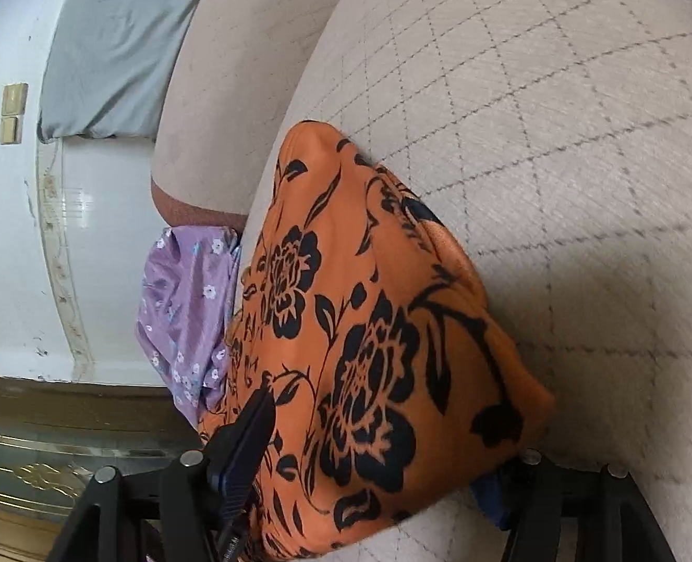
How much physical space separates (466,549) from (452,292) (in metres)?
0.109

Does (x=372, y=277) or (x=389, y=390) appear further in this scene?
(x=372, y=277)

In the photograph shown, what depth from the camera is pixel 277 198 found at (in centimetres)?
25.2

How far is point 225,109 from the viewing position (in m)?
0.422

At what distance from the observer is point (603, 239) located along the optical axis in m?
0.074

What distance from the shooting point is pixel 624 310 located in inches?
2.61

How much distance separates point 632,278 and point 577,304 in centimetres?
2.1

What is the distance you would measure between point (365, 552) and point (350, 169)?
23.3 centimetres

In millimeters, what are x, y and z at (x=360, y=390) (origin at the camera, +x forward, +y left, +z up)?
(117, -5, -41)

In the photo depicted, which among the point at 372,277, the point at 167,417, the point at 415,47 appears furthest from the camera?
the point at 167,417

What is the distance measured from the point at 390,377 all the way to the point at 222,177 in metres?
0.493

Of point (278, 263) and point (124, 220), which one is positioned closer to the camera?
point (278, 263)

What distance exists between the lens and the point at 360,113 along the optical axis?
21.5cm

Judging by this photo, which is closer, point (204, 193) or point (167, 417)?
point (204, 193)

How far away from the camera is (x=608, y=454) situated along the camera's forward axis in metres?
0.060

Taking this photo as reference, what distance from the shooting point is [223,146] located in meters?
0.460

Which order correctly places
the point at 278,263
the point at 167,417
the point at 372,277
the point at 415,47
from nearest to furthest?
the point at 372,277, the point at 415,47, the point at 278,263, the point at 167,417

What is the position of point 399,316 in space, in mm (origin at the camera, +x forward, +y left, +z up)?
(109, -18, -12)

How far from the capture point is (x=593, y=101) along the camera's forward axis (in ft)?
0.241

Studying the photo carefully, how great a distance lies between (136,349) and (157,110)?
962 millimetres

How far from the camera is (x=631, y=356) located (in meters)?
0.062

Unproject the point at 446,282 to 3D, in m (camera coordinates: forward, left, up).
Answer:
(0.103, -0.033, 0.000)

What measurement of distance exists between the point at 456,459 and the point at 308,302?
12.0cm
